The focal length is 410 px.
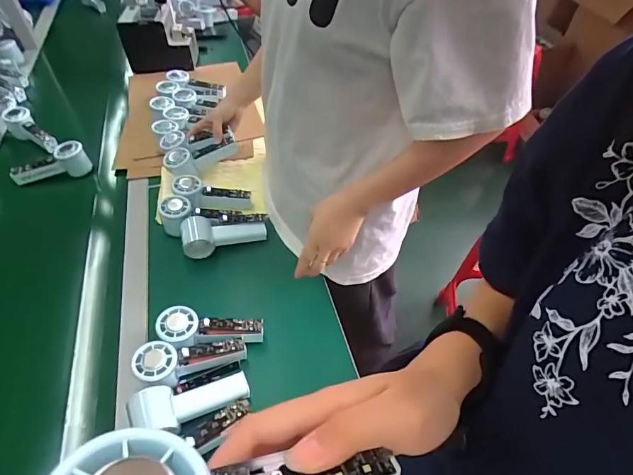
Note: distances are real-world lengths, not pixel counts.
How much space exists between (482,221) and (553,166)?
1.932m

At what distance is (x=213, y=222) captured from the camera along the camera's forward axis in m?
0.731

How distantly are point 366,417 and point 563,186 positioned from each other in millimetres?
169

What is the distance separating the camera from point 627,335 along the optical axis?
19.2 cm

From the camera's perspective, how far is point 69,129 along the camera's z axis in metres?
1.380

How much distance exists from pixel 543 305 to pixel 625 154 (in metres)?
0.090

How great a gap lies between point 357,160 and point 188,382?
15.33 inches

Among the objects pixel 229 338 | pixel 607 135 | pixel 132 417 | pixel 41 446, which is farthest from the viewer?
pixel 41 446

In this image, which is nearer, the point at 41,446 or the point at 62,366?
the point at 41,446

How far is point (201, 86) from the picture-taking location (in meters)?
1.003

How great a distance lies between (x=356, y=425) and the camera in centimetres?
18.8

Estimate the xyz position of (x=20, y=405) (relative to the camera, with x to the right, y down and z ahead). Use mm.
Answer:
(-498, 284, 696)

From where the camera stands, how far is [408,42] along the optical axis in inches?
17.50

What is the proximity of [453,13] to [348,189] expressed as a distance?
223mm

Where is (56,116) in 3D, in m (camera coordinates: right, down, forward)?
(-0.850, -0.395, 1.349)

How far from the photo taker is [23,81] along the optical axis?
1.078m

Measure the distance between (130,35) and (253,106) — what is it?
0.401m

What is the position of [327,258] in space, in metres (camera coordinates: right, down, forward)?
(0.016, 0.030, 0.597)

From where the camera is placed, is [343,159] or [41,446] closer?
[343,159]

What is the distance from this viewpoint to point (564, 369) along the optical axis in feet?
0.701

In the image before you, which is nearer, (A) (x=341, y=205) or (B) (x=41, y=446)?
(A) (x=341, y=205)

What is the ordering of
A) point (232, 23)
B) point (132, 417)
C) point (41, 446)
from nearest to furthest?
1. point (132, 417)
2. point (41, 446)
3. point (232, 23)

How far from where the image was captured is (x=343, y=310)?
0.762 metres
